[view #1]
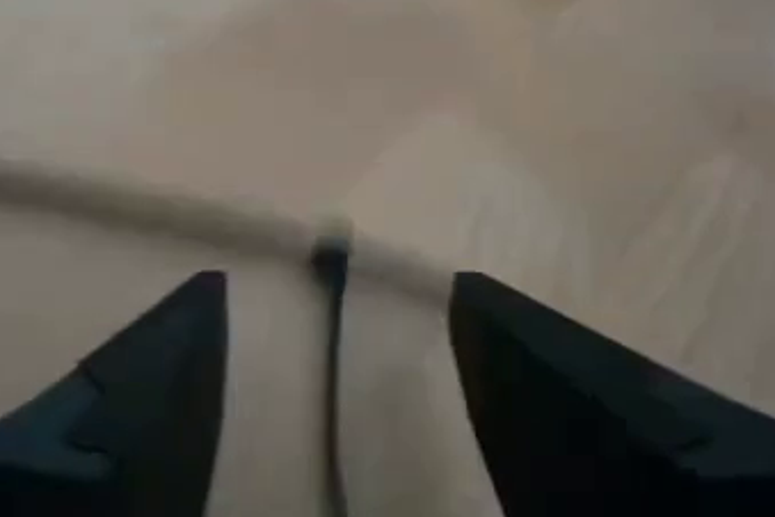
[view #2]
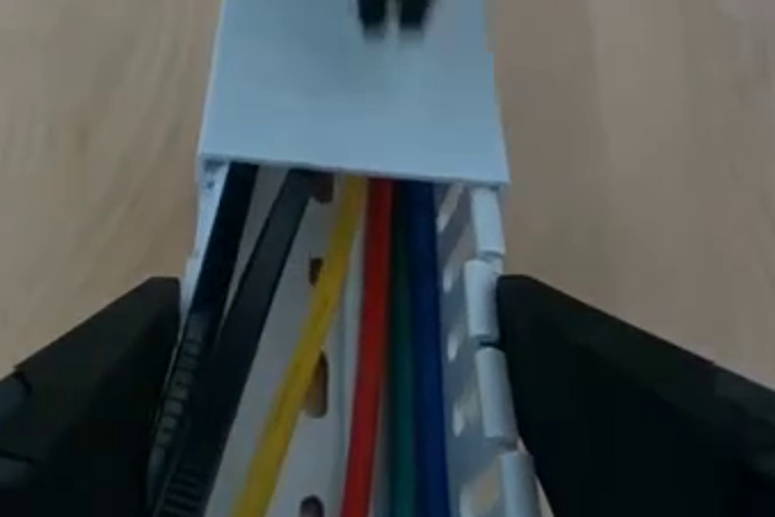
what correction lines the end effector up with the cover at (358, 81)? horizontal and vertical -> right 0.1 in, up 1.1 in
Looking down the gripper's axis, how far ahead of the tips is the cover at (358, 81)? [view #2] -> 0.9 in
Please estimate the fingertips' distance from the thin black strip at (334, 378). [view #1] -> 0.6 in
